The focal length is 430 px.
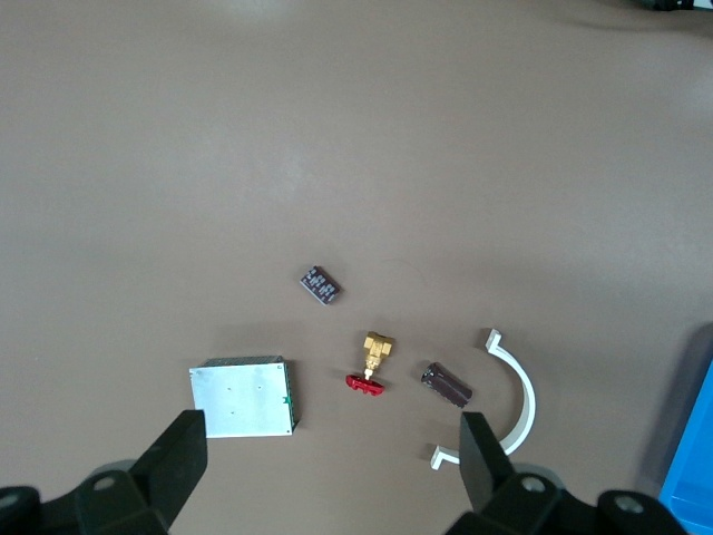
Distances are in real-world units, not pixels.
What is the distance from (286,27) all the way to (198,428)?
1.762 feet

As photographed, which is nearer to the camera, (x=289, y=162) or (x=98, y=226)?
(x=289, y=162)

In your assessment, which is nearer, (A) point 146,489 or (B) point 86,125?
(A) point 146,489

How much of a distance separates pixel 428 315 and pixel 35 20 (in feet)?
2.137

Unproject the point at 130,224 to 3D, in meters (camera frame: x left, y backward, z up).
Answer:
(0.316, -0.592, 0.066)

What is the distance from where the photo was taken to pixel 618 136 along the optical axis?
1.690 feet

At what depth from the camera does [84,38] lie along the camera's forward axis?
0.568 meters

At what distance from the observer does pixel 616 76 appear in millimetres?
508

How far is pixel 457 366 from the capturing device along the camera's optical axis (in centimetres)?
56.8

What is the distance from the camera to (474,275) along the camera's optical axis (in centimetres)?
55.2

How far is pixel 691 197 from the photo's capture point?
1.688ft

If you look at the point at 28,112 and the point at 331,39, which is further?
the point at 28,112

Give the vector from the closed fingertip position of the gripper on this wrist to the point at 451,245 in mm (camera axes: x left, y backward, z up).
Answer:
(-127, -386, 96)

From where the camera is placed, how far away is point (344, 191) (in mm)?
557

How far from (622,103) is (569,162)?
8.9cm

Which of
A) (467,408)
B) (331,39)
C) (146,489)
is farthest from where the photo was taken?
(467,408)

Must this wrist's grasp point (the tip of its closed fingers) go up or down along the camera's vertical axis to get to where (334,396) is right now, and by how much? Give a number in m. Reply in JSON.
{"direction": "down", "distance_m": 0.107}

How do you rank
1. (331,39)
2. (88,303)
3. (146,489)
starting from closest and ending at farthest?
(146,489) < (331,39) < (88,303)

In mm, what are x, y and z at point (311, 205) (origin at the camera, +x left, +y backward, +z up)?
(63, -563, 87)

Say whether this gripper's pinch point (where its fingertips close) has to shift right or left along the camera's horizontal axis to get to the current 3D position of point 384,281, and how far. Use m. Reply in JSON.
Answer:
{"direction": "right", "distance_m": 0.043}

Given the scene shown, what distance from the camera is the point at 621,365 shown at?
0.545 m

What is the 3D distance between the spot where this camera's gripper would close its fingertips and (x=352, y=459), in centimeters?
47.7

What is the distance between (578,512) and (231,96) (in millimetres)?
580

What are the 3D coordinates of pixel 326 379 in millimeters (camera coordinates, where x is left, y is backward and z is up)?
(45, -589, -146)

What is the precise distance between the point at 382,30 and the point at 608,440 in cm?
59.7

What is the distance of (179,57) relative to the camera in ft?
1.831

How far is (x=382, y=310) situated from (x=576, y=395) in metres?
0.274
